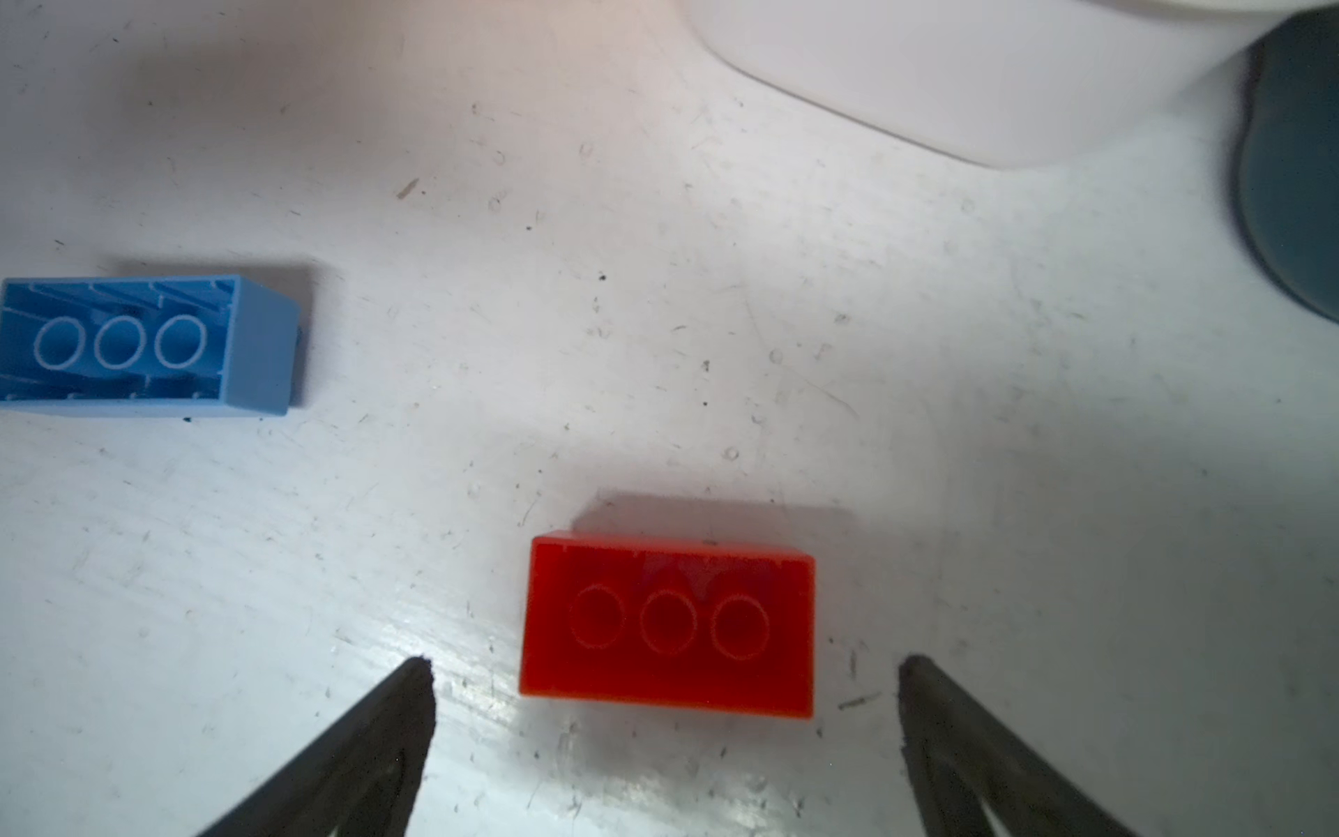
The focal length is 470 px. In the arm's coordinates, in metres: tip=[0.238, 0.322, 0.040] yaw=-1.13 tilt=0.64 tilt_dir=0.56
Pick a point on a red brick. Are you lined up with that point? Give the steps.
Red brick: at (667, 623)
Going straight down, the gripper lands at: (666, 663)
Offset right in the picture ≈ 0.000 m
Offset up in the picture ≈ 0.009 m
Picture right, in the arm's axes = (cos(yaw), sin(yaw)) = (cos(-1.13), sin(-1.13)) = (0.427, -0.904)
Picture up, in the arm's axes = (-sin(yaw), cos(yaw)) = (0.904, 0.427)
Move = offset right × picture right + offset up × picture up = 0.000 × (0.427, -0.904) + 0.009 × (0.904, 0.427) = (0.008, 0.004) m
New position = tip + move = (0.238, 0.322) + (0.008, 0.004) = (0.246, 0.326) m
Distance to move = √(0.008² + 0.004²) = 0.009 m
Lined up (within 0.02 m)? 0.009 < 0.02, so yes
